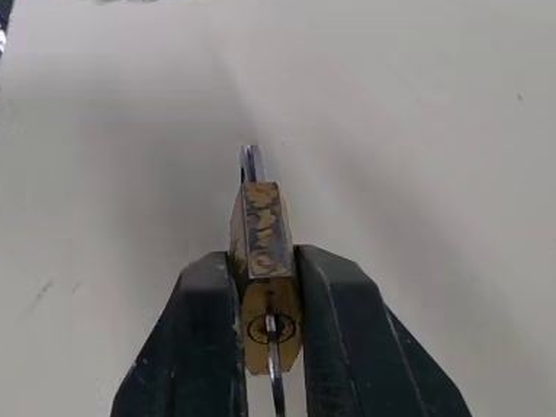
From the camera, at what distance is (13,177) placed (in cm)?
25.7

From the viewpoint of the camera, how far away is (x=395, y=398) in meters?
0.066

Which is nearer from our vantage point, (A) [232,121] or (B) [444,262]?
(B) [444,262]

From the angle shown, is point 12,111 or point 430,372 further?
point 12,111

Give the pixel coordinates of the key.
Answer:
(279, 401)

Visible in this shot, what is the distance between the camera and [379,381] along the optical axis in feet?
0.219

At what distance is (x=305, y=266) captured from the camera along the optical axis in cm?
9.2

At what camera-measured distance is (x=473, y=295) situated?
0.198m

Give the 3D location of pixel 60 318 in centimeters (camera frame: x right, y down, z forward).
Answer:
(-8.0, 4.1, 20.2)

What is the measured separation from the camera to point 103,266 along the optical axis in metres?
0.217

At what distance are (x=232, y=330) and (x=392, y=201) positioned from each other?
16.6 centimetres

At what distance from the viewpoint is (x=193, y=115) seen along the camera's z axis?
276 millimetres

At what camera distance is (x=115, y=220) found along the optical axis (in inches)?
9.16

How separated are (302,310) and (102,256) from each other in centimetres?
15.0

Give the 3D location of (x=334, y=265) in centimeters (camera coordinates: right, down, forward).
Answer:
(0.8, 0.9, 8.9)

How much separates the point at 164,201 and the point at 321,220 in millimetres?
65

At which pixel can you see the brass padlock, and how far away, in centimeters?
(262, 256), 9.3 centimeters

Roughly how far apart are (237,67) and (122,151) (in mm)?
84

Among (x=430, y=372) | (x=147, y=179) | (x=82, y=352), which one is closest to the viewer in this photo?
(x=430, y=372)
